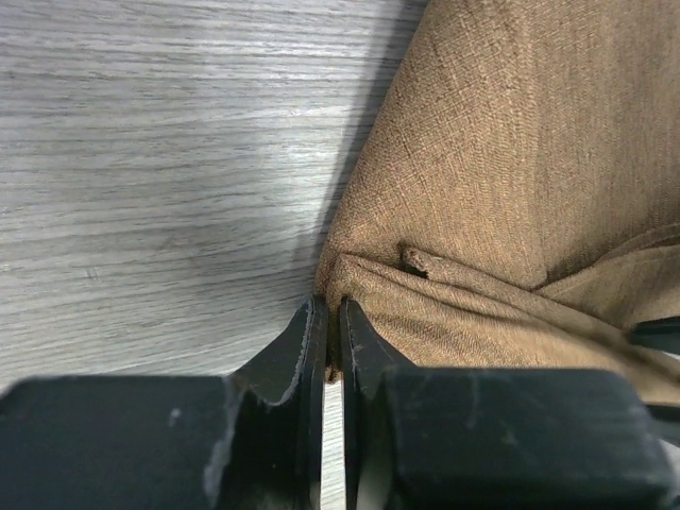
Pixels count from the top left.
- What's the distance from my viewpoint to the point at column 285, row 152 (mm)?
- 132 mm
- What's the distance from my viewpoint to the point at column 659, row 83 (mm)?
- 184 mm
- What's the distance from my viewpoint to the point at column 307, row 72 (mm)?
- 127 mm
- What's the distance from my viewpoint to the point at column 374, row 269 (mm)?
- 154 mm
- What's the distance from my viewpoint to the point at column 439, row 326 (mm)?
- 179 mm
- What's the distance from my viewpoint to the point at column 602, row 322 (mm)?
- 224 mm
